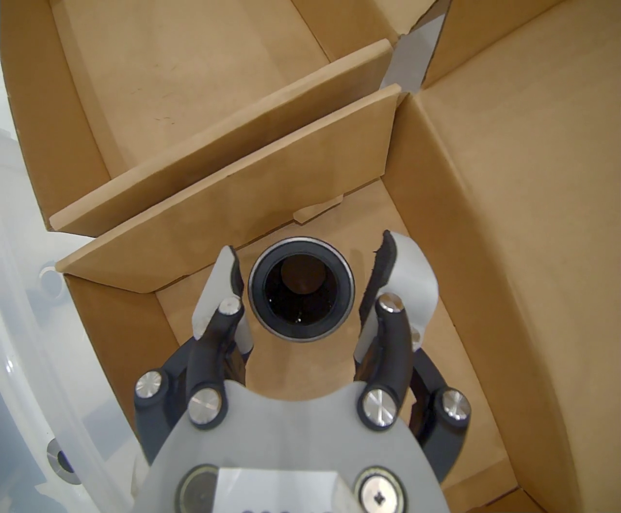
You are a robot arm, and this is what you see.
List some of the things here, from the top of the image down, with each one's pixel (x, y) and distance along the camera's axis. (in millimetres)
- brown cardboard box: [119, 107]; 185 mm
- brown cardboard box: [503, 170]; 93 mm

